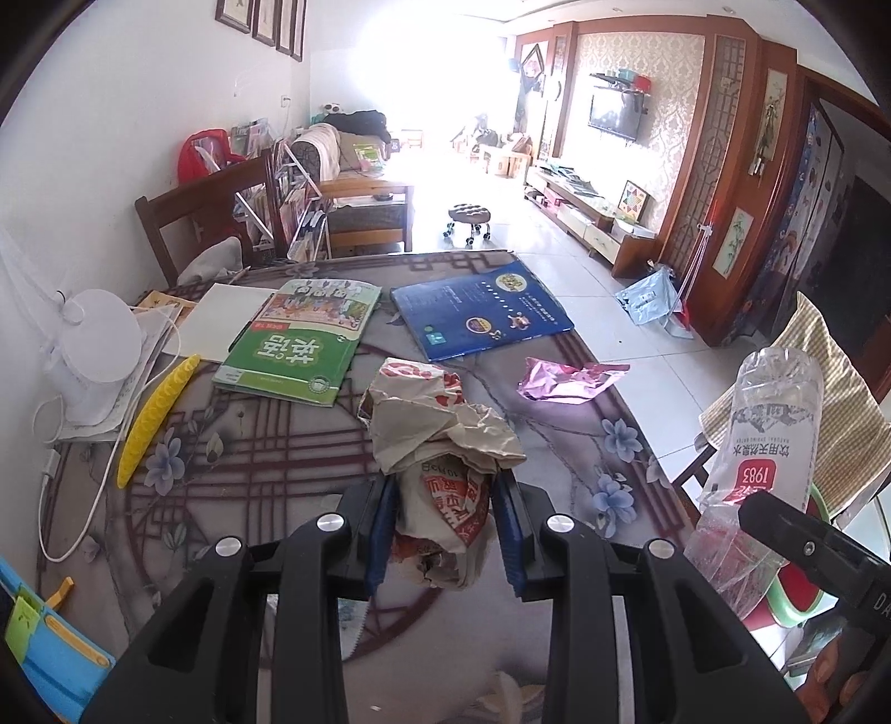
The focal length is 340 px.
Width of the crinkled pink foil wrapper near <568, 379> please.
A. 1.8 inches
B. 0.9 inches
A
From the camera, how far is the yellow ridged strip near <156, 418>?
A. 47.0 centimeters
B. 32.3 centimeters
B
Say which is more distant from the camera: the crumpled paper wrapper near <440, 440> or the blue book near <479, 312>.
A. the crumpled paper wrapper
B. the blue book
B
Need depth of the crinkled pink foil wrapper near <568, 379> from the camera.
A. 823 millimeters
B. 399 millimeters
B
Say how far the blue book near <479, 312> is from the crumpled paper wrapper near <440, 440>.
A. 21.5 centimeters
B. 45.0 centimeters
B
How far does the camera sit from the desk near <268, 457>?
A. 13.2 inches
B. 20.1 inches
A
